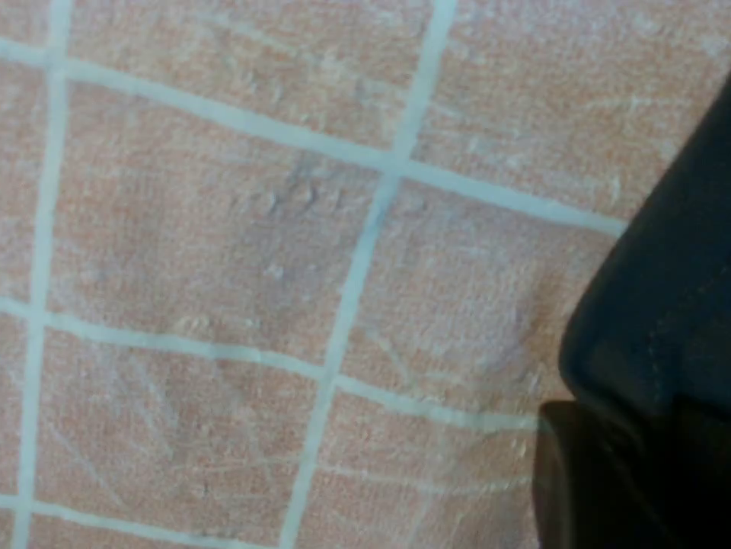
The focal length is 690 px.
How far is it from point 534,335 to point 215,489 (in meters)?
0.063

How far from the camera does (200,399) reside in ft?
0.388

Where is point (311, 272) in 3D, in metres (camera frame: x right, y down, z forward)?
(-0.009, 0.000, 0.109)

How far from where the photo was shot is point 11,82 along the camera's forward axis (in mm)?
100

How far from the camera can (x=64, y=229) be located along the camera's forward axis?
0.352 ft

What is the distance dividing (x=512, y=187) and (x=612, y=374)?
0.035 metres

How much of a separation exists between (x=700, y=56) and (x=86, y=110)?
8.8 cm

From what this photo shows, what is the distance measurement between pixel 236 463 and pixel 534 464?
0.172 feet

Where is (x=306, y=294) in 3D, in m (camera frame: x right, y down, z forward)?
(-0.010, 0.003, 0.111)

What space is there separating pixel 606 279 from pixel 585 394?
2.0cm

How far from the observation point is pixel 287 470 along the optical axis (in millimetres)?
123

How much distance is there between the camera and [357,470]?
0.123 metres

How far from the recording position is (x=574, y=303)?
0.362 ft

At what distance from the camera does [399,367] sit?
11.5 centimetres

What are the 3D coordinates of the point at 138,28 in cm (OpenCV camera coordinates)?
(-3.2, -3.4, 9.7)

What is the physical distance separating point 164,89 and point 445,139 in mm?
41

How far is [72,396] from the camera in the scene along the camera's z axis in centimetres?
11.8

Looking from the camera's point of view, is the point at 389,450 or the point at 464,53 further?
the point at 389,450

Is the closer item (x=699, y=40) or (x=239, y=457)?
(x=699, y=40)

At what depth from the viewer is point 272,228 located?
0.350ft

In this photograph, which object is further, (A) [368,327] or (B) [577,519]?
(A) [368,327]
